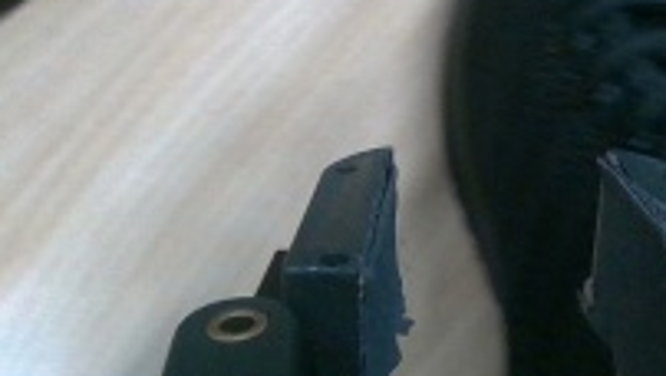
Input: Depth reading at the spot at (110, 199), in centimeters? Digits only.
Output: 23.0
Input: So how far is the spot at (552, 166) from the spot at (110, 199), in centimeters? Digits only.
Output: 13.4
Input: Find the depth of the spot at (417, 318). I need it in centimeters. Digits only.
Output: 21.3
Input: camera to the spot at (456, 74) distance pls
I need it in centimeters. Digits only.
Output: 22.1
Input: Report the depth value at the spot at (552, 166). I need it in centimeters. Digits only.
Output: 17.1
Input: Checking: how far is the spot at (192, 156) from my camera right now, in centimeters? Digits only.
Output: 23.4
